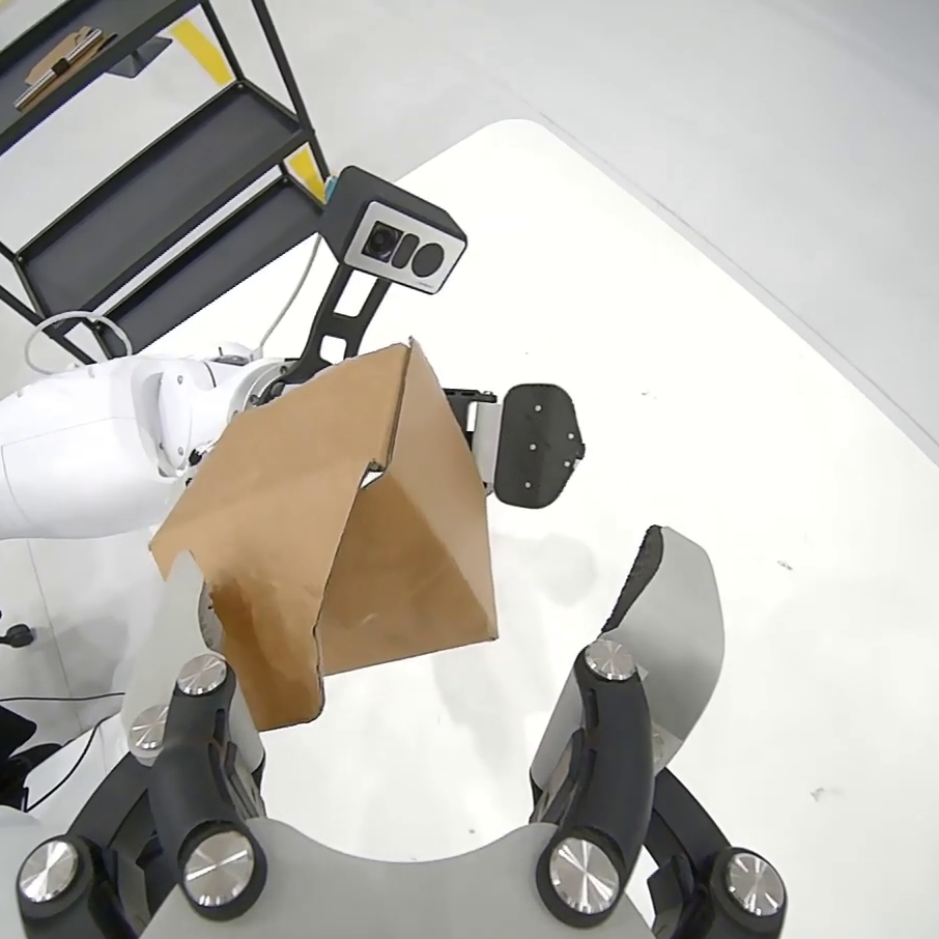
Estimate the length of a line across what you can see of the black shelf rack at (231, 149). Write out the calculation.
Actual span ≈ 57.3 cm
Edges: (34, 25), (86, 310)
Span in the image = √((86 - 34)² + (310 - 25)²) = 290 px
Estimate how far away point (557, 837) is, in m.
0.060
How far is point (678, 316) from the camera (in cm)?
44.0
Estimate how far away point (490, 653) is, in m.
0.389
